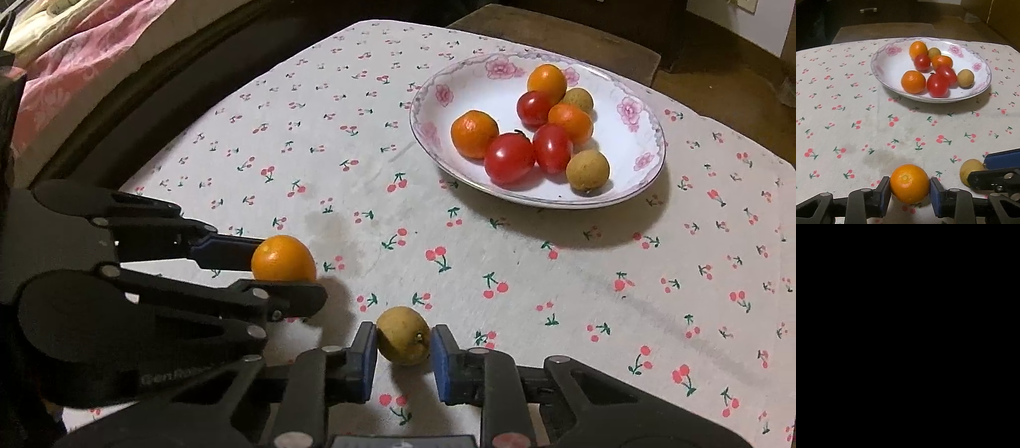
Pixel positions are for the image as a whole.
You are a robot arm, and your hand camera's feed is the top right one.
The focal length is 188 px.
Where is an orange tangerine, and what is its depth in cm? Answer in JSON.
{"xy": [909, 183], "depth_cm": 13.5}
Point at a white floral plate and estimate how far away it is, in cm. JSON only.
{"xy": [886, 65], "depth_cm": 28.5}
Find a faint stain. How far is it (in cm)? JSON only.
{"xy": [882, 158], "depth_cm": 20.4}
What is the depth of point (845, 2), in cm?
77.1
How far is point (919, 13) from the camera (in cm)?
121.2
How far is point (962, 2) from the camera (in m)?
1.17
